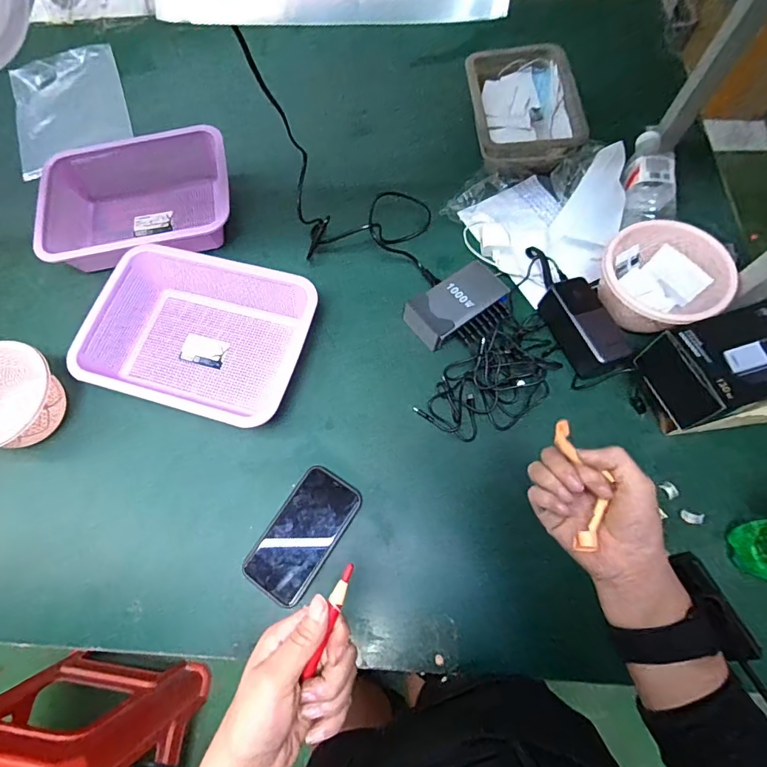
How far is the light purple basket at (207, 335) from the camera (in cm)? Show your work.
Edge pixels: (95, 301), (297, 360)
Physical size parallel to the image plane: about 30.3 cm
Size in pixels = sqrt((297 - 95)^2 + (360 - 301)^2) = 210 px
Focal length: about 440 px
Distance = focal length * physical size / size in pixels = 440 * 30.3 / 210 = 63.5 cm
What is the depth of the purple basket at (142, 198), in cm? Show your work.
Edge pixels: (34, 219), (228, 182)
Physical size parallel to the image plane: about 32.5 cm
Size in pixels = sqrt((228 - 34)^2 + (219 - 182)^2) = 197 px
Distance = focal length * physical size / size in pixels = 440 * 32.5 / 197 = 72.6 cm
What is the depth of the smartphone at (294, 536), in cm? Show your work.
Edge pixels: (342, 479), (263, 592)
Physical size parallel to the image plane: about 17.3 cm
Size in pixels = sqrt((342 - 263)^2 + (592 - 479)^2) = 138 px
Distance = focal length * physical size / size in pixels = 440 * 17.3 / 138 = 55.2 cm
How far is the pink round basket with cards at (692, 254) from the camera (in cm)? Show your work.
Edge pixels: (598, 282), (739, 281)
Physical size parallel to the image plane: about 19.0 cm
Size in pixels = sqrt((739 - 598)^2 + (282 - 281)^2) = 141 px
Distance = focal length * physical size / size in pixels = 440 * 19.0 / 141 = 59.3 cm
